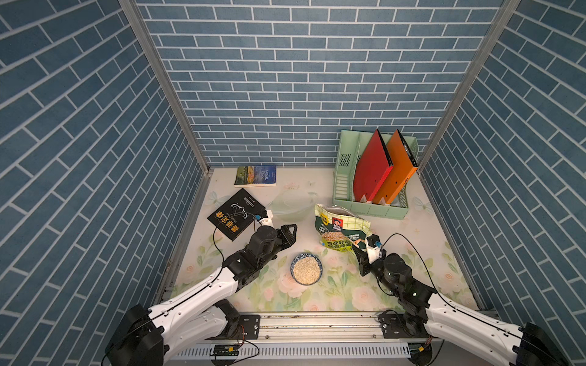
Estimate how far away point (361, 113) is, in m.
1.017
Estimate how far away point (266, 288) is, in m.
0.832
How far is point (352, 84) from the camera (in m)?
0.915
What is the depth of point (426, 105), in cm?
99.7
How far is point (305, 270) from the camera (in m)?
0.810
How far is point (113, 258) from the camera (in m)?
0.657
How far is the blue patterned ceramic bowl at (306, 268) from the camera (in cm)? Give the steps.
Actual span ≈ 11.8 cm
Edges: (306, 252), (306, 285)
Span in pixels = 285 − 252 = 33 px
Focal length ≈ 220 px
Distance from the camera = focal length × actual span / span in pixels = 220 × 11.8 / 33 = 78.7 cm
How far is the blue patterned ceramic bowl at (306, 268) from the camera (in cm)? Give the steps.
Actual span ≈ 11.7 cm
Edges: (290, 268), (322, 268)
Span in pixels = 322 − 290 = 32 px
Distance from the camera = focal length × actual span / span in pixels = 220 × 11.7 / 32 = 80.4 cm
